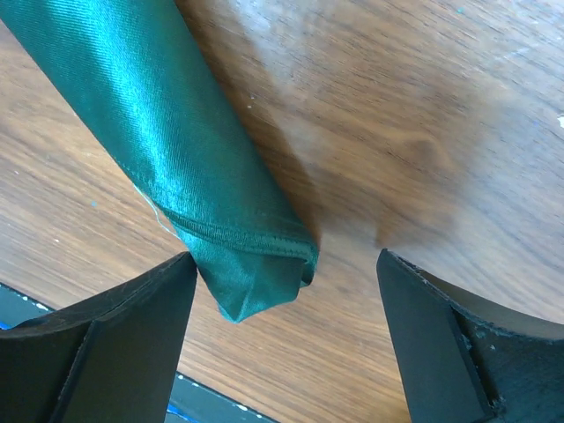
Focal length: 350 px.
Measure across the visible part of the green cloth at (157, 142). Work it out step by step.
Physical size ≈ 4.2 cm
Opposite edges: (122, 169), (222, 93)
Size in pixels = sqrt((222 - 122)^2 + (169 - 93)^2) = 126 px
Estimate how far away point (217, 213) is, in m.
0.112
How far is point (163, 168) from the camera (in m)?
0.106
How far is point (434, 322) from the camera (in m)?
0.092
